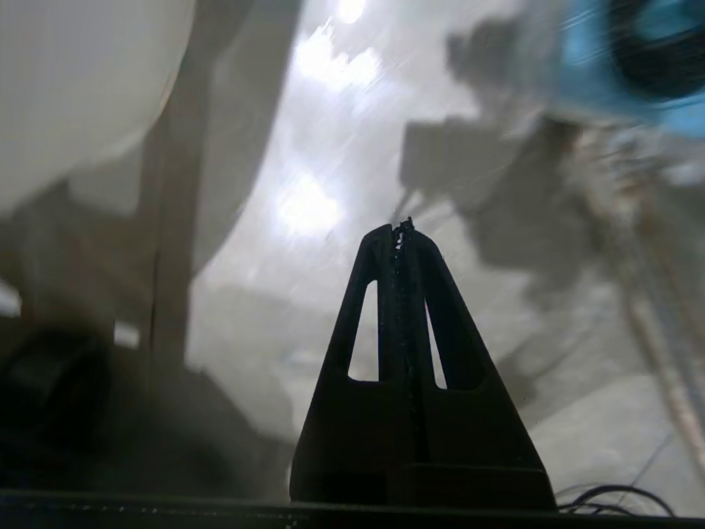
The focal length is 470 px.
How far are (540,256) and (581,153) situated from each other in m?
0.096

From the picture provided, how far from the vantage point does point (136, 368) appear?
0.528 metres

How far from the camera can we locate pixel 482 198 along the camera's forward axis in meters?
0.416

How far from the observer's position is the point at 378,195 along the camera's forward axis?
1.396 ft

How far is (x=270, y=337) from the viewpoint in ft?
1.632

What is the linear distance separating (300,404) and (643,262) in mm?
371

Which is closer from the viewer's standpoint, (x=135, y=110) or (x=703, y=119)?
(x=703, y=119)

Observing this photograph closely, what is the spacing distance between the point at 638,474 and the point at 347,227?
0.427 m

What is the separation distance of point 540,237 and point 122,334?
44.5 cm

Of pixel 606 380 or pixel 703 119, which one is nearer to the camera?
pixel 703 119

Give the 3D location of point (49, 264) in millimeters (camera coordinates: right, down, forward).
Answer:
(-320, 0, 489)

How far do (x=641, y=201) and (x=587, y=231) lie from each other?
51 millimetres

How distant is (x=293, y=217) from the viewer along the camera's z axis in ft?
1.447

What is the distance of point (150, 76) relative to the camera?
1.319 ft

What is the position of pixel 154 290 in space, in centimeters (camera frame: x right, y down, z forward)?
(-20.8, 2.8, 49.0)

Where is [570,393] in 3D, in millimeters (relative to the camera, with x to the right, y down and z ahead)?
(227, 134, 488)

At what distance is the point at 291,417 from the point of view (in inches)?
21.13

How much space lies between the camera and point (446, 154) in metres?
0.404

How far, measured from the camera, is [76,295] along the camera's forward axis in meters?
0.502

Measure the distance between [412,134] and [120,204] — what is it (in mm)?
286
